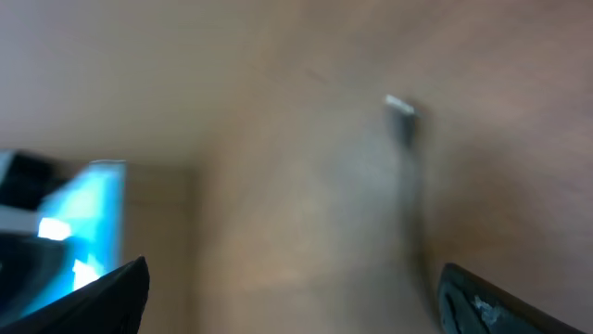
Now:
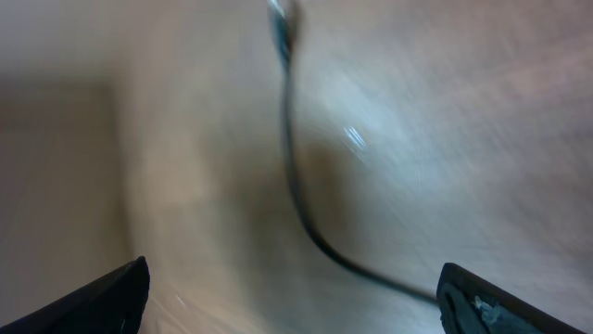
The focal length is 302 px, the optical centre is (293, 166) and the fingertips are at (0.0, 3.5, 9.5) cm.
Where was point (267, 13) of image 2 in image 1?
[385, 112]
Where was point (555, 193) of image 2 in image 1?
out of view
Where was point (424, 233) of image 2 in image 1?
out of view
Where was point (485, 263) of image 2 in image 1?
out of view
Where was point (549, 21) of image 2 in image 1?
out of view
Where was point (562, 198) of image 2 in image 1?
out of view
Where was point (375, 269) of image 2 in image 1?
out of view
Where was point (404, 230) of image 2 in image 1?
out of view
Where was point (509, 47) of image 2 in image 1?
out of view
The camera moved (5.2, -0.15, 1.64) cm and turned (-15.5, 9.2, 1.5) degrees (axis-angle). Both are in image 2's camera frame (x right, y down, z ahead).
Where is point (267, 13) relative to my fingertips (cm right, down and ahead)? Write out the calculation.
Same point in image 1: (385, 112)
Lens distortion: small
Without the rotation = (385, 112) rotated by (15.5, -9.2, -1.5) degrees = (337, 23)
Parallax in x = 337 − 267 = 70 px
Pixels from centre = 337 − 293 = 44 px
Depth = (focal length × move right − pixels from centre × move ahead) ÷ parallax = (302 × 5.2 − 44 × 1.64) ÷ 70 = (1570.4 − 72.16) ÷ 70 = 1498.24 ÷ 70 = 21.4 cm
Right of the camera = (x − centre x) × depth ÷ focal length = (267 − 293) × 21.4 ÷ 302 = -1.8 cm
Down from the camera = (y − centre y) × depth ÷ focal length = (13 − 166) × 21.4 ÷ 302 = -10.8 cm
Offset = (right, down, depth) − fingertips = (-1.8, -10.8, 21.4) − (0.0, 3.5, 9.5) = (-1.8, -14.3, 11.9) cm
Between the fingers? no
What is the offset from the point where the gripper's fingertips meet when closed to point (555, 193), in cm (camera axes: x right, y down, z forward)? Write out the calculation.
Same point in image 1: out of view, so can't triangulate
Depth ≈ 10.3 cm
Right of the camera ≈ 9.1 cm
Down from the camera ≈ 0.9 cm
Offset = (right, down, depth) − fingertips = (9.1, 0.9, 10.3) − (0.0, 3.5, 9.5) = (9.1, -2.6, 0.8) cm
Between the fingers? no
